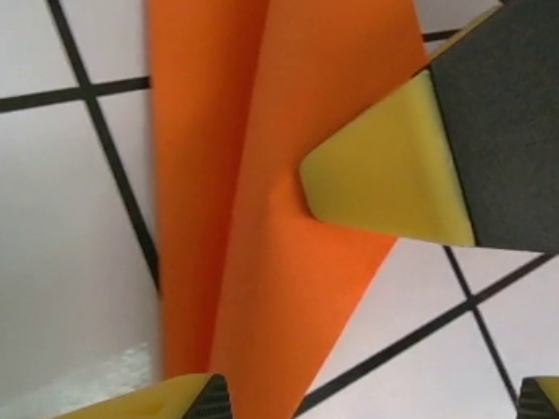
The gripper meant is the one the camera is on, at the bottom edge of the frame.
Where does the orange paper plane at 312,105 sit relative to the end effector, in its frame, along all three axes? 0.6 in left, then 0.8 in up, then 2.8 in forward
